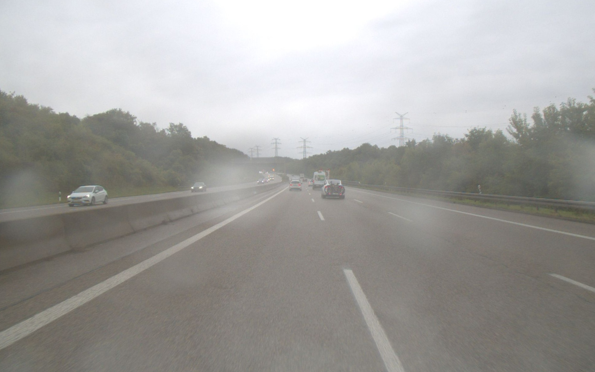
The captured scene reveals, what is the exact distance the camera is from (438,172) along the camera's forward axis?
61.9 m

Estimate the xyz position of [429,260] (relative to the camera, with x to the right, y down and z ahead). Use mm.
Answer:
(2626, 1416, 10442)

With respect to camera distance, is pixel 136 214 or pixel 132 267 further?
pixel 136 214

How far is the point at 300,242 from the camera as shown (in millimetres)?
13412

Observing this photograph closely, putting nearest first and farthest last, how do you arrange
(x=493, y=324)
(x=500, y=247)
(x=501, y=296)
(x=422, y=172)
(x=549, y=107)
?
(x=493, y=324) < (x=501, y=296) < (x=500, y=247) < (x=549, y=107) < (x=422, y=172)

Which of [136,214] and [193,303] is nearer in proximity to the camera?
[193,303]

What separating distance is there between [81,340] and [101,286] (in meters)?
2.66

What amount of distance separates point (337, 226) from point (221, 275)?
968 centimetres

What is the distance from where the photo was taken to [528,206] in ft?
101

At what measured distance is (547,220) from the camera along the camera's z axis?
71.1ft

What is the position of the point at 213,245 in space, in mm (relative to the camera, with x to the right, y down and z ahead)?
(-1989, 1335, 12479)

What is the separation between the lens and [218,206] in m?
29.7

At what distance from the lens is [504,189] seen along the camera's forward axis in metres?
38.5

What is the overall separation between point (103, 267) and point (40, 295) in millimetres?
2421

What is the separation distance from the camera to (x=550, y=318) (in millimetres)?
6003

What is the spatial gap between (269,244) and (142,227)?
15.8 feet

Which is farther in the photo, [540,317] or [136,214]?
[136,214]

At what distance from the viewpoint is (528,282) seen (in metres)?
8.28

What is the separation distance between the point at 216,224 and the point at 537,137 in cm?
2486

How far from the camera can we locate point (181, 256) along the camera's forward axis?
10705 mm

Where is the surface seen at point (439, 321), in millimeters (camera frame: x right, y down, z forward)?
(1589, 1448, 5864)

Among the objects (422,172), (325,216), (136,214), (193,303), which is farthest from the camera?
(422,172)

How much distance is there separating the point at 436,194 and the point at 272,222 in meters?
32.5
